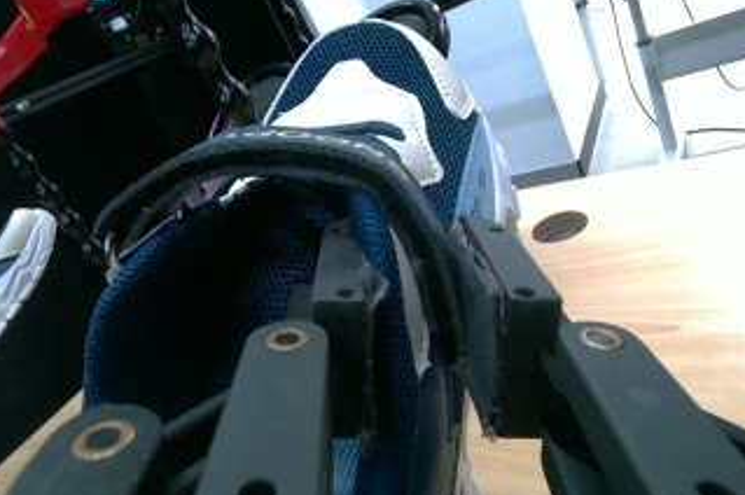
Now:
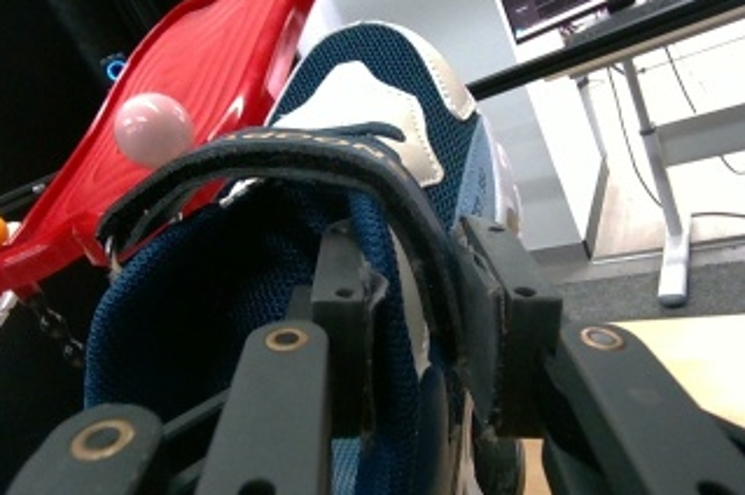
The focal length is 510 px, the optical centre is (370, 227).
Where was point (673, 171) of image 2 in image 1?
[669, 85]
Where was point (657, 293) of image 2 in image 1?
hidden
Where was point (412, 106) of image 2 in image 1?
moved
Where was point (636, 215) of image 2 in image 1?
[631, 137]
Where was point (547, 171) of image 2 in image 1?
[540, 89]
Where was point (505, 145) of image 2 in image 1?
[498, 64]
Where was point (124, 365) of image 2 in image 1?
on the gripper
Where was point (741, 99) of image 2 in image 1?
[741, 4]
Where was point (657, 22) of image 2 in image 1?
out of view
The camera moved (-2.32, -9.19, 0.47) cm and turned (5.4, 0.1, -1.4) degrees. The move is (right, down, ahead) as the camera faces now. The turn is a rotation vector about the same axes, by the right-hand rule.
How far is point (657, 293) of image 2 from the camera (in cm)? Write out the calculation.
In image 1: hidden, so can't triangulate
Estimated depth ≈ 147.7 cm
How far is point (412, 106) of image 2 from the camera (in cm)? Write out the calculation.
In image 1: it moved, so can't triangulate
Estimated depth ≈ 15.4 cm
